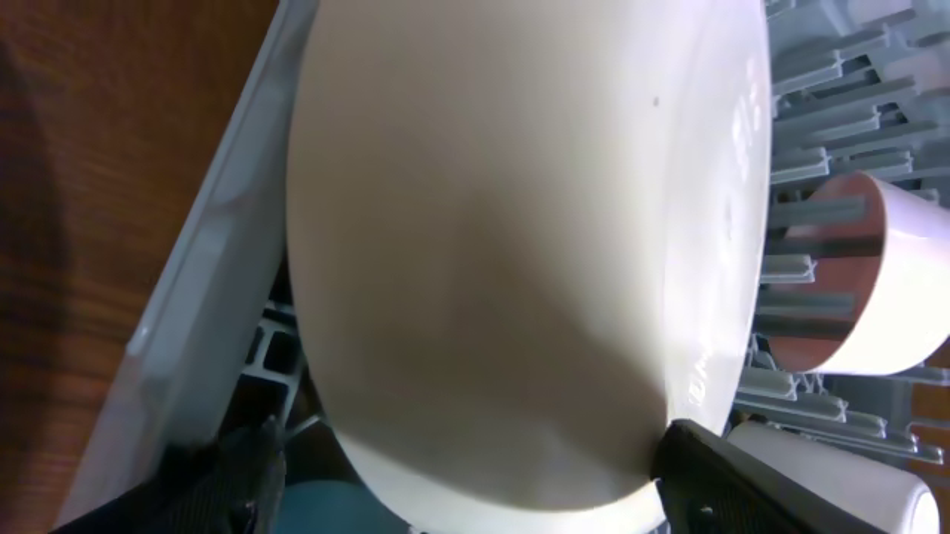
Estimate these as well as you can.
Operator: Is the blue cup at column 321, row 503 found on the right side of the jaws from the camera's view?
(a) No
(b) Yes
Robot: (a) No
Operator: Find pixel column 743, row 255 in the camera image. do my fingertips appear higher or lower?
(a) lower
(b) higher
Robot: (a) lower
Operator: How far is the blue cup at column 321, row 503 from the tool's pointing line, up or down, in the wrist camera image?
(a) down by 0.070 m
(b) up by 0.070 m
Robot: (a) down by 0.070 m
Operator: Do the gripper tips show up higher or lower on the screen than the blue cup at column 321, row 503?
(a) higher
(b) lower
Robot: (a) higher
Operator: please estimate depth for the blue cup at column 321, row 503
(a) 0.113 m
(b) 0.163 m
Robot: (b) 0.163 m
